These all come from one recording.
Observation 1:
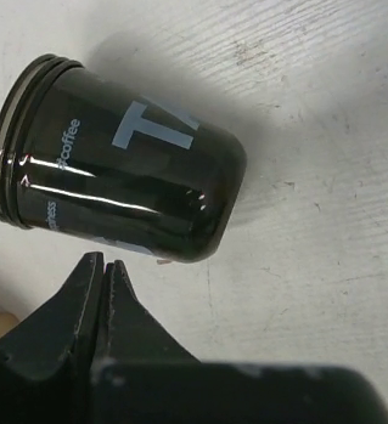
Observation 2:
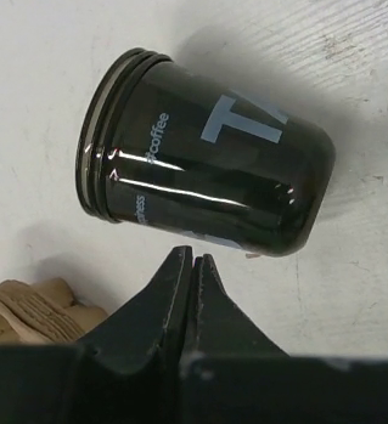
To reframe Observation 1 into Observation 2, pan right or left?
left
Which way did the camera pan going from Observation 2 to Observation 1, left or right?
right
